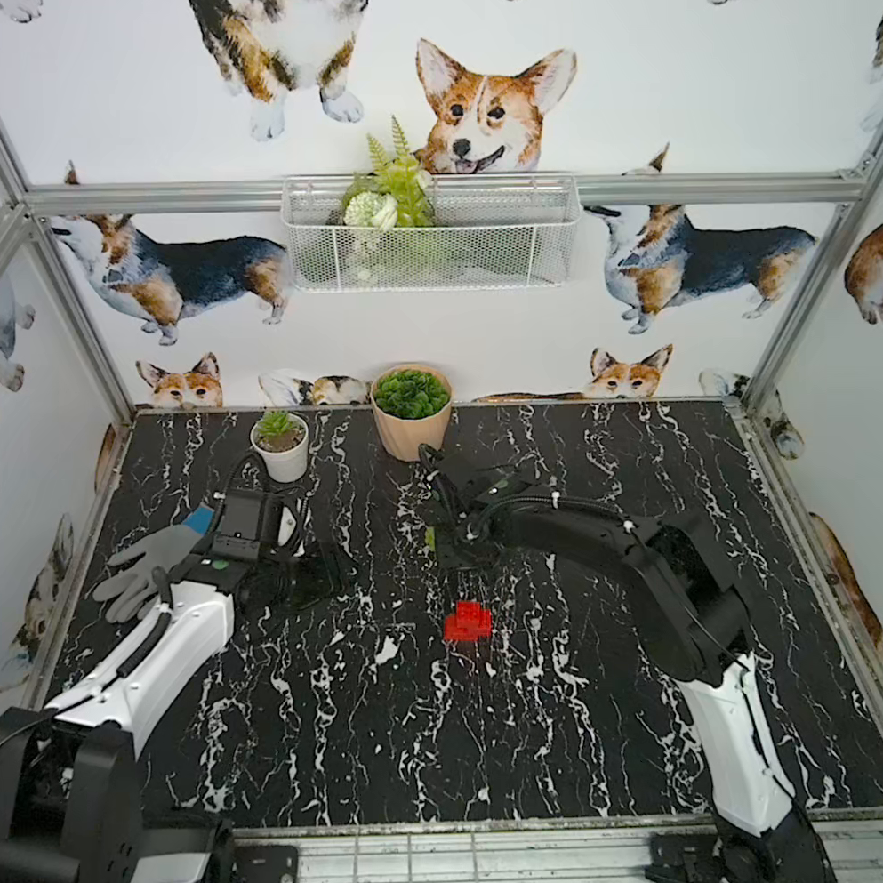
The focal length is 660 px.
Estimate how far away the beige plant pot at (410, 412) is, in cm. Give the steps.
Endpoints: (370, 412), (451, 412)
Physical size ≈ 13.1 cm
Size in the image = 451 - 370 = 81 px
Depth = focal length · physical size / size in the image = 660 · 13.1 / 81 = 106.7 cm
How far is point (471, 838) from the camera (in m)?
0.786
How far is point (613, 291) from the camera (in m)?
1.116
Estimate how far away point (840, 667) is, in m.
0.917
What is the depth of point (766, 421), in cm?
126.8
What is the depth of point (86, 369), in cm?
114.8
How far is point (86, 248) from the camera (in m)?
1.021
